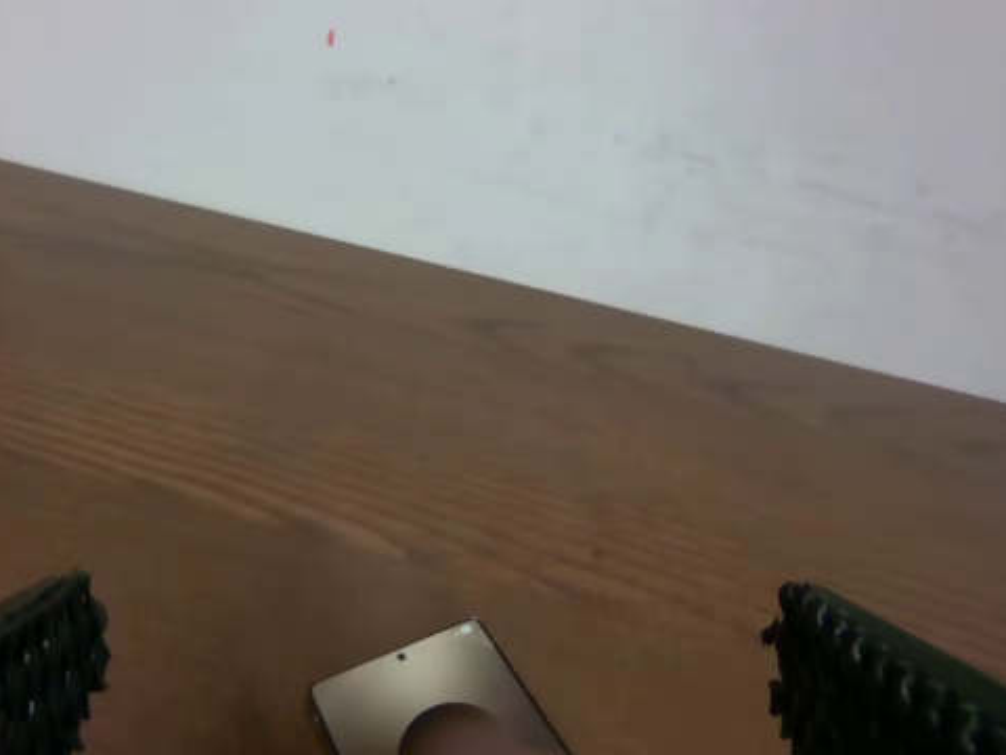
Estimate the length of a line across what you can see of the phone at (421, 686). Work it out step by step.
Real size: about 8.1 cm
Edge pixels: (313, 686), (525, 686)
Size in pixels = 525 - 313 = 212 px
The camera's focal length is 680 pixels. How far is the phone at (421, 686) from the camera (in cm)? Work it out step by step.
Depth = focal length * real size / size in pixels = 680 * 8.1 / 212 = 26.0 cm
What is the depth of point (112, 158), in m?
0.619
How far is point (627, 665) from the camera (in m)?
0.296
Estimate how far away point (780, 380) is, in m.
0.560
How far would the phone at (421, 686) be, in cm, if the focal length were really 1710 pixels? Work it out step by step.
Depth = focal length * real size / size in pixels = 1710 * 8.1 / 212 = 65.3 cm
